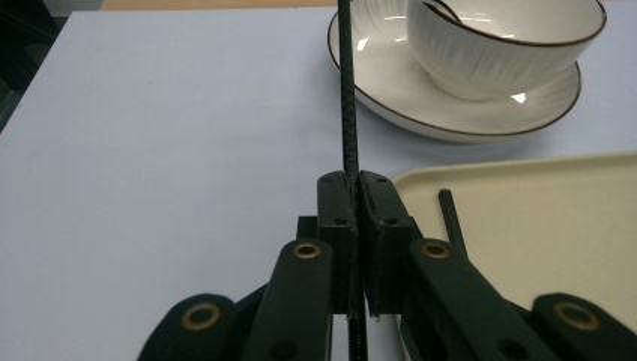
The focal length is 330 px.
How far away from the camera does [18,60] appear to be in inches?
41.57

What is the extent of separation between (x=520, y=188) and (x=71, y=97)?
31.4 centimetres

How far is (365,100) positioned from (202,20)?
19.2 centimetres

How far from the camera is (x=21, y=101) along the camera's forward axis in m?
0.230

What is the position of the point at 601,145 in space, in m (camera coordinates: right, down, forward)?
(0.200, -0.025, 0.229)

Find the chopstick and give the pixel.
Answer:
(346, 91)

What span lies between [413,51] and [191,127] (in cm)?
15.9

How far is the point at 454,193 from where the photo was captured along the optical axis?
7.77 inches

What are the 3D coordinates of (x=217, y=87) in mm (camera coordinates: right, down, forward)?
(-77, -70, 247)

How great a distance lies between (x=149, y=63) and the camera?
259mm

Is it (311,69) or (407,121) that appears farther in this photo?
(311,69)

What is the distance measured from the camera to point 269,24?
0.977 feet

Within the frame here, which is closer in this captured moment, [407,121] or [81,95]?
[407,121]

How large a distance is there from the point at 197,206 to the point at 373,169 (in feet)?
0.358

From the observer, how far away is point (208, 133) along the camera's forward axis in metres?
0.220

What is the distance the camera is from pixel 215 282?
164mm

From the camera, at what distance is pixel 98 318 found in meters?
0.152

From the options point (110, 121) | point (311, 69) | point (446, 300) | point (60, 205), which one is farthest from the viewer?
point (311, 69)
